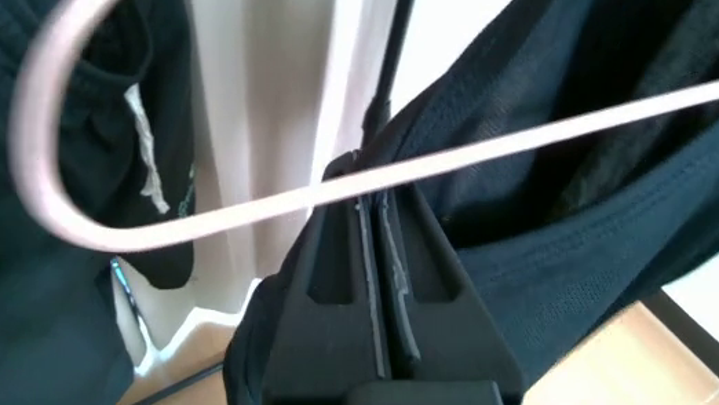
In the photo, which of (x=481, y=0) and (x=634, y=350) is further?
(x=634, y=350)

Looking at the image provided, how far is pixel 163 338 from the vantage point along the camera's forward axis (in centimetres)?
110.2

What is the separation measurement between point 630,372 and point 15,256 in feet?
5.044

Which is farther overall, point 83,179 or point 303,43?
point 303,43

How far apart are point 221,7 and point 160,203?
0.907 ft

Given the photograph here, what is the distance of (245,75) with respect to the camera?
2.267 ft

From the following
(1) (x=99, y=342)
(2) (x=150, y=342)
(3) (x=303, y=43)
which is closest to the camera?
(1) (x=99, y=342)

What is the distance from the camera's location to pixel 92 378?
16.57 inches

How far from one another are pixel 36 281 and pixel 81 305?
84 millimetres

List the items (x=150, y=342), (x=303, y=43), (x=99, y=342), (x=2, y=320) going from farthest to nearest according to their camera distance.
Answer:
(x=150, y=342) > (x=303, y=43) > (x=99, y=342) > (x=2, y=320)

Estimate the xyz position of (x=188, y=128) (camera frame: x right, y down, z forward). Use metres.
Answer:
(-0.222, -0.095, 0.558)

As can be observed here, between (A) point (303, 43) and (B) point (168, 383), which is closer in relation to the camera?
(A) point (303, 43)

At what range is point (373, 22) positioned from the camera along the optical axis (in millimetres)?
677

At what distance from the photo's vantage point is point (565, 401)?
49.46 inches

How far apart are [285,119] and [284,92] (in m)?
0.058

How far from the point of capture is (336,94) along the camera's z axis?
78.3cm

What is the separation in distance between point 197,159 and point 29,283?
0.405 m

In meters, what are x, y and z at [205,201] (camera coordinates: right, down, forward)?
(-0.276, -0.001, 0.782)

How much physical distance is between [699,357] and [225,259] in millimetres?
1387

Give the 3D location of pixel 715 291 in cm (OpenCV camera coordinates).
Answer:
(97.5, 24.3, 128.7)

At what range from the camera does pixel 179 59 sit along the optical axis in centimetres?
47.5

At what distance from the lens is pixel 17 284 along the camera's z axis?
0.946 feet

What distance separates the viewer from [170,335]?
1.123 metres
